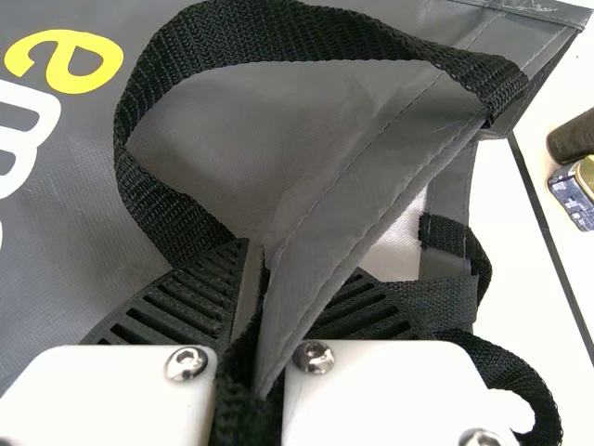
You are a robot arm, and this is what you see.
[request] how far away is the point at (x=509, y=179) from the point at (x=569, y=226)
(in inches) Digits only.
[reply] 4.0
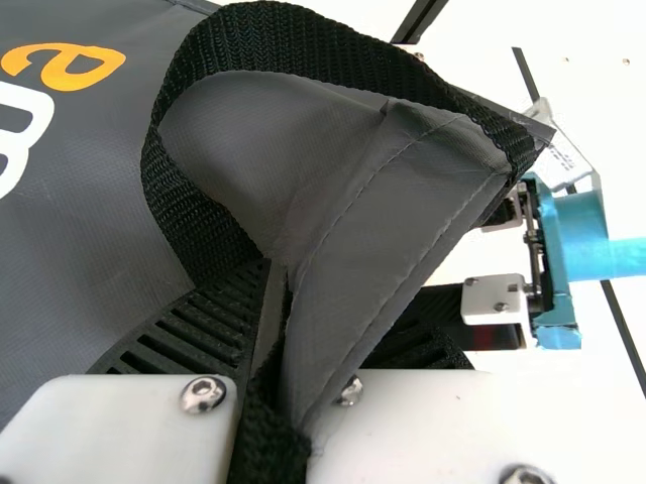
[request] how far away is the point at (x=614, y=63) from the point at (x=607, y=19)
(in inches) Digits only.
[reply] 3.5
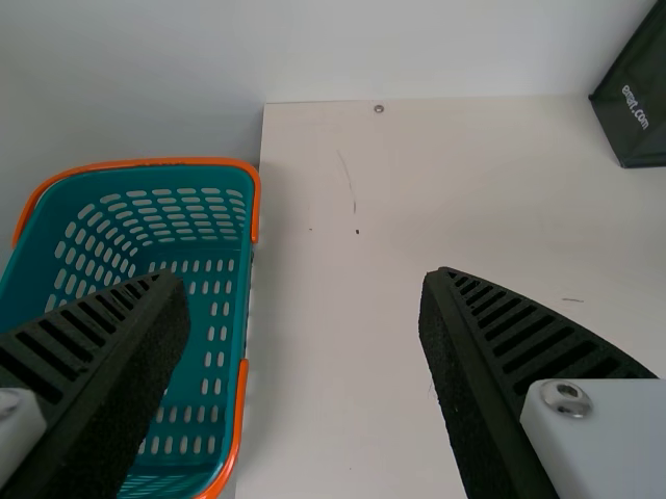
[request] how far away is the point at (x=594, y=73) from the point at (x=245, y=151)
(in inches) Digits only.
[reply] 21.3
